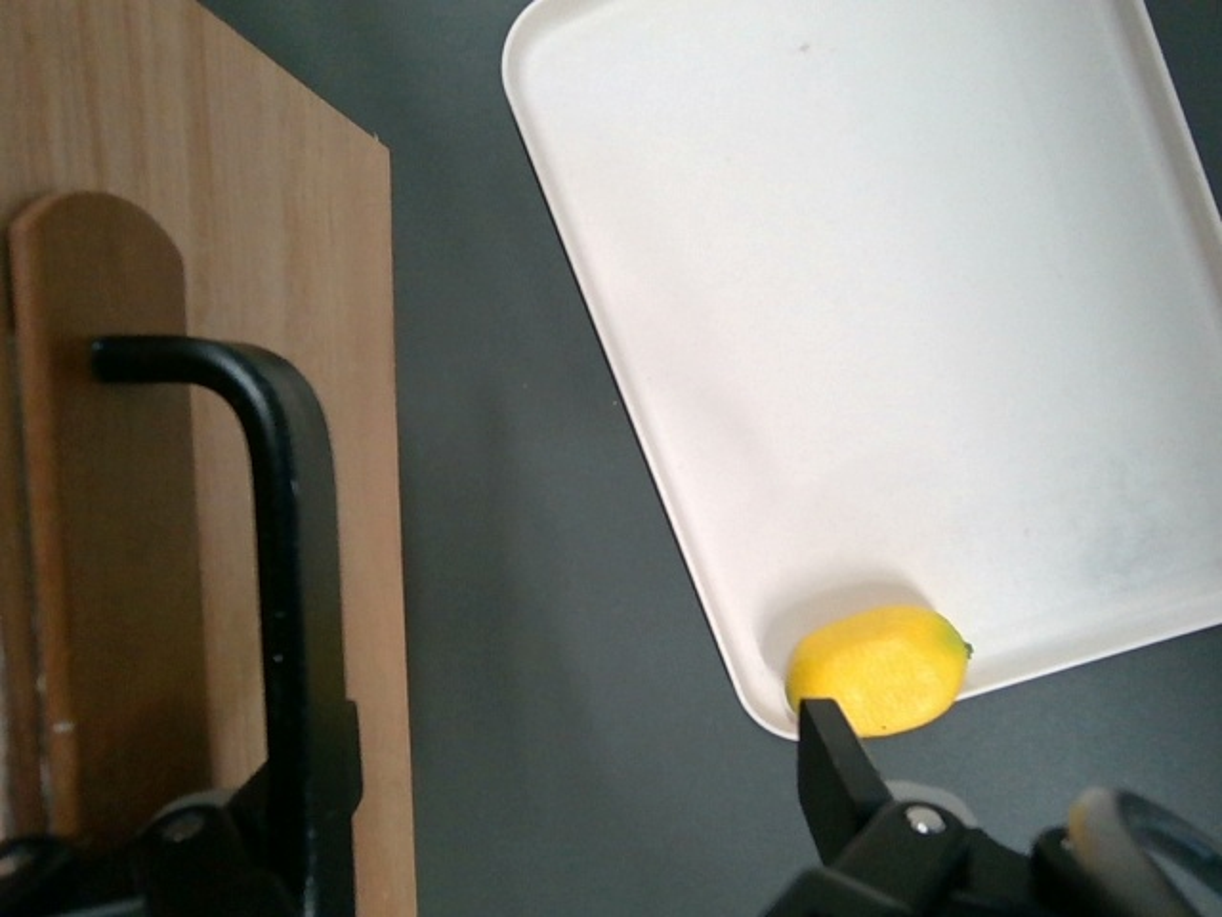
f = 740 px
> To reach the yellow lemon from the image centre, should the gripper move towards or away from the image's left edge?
away from
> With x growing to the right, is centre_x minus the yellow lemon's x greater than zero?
no
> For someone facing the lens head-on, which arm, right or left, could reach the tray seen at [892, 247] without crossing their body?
left
